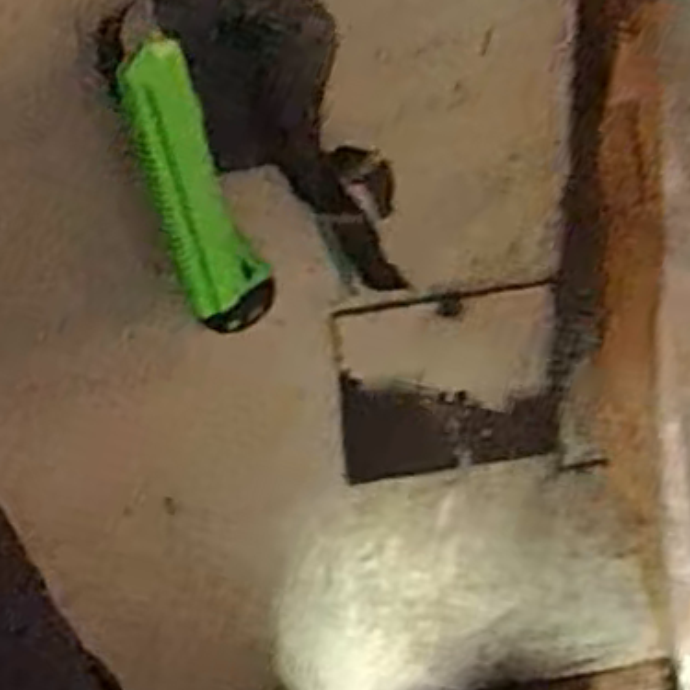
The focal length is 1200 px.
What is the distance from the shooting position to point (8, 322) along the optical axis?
0.592 meters

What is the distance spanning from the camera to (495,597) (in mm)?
749

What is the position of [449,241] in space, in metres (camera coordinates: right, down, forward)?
(0.052, -0.051, 0.590)

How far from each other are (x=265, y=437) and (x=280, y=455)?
1.5cm

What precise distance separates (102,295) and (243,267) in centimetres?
8.9

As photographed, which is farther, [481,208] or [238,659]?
[238,659]

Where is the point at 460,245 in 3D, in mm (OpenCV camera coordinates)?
(57, -49, 593)

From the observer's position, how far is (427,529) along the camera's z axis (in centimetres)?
70.9

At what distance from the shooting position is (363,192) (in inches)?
19.95

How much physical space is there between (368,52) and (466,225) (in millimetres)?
107

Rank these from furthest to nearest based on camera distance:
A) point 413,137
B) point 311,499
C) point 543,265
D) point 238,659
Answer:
point 238,659
point 311,499
point 543,265
point 413,137

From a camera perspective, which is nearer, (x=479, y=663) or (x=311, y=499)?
(x=311, y=499)

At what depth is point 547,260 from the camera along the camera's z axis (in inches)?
23.88

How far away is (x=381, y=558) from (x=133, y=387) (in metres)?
0.192

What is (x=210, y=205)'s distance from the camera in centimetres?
50.9

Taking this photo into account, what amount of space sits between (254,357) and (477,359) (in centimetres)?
11.8

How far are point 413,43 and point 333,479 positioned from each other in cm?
26.2

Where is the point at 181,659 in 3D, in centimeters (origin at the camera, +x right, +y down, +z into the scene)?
(-10.2, 19.5, 75.0)

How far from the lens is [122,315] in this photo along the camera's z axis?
0.595 m

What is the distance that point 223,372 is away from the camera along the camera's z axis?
624mm

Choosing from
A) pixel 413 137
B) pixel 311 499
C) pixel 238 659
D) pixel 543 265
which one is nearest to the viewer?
pixel 413 137

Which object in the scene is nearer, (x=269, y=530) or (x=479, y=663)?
(x=269, y=530)

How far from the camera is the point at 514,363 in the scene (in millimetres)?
642
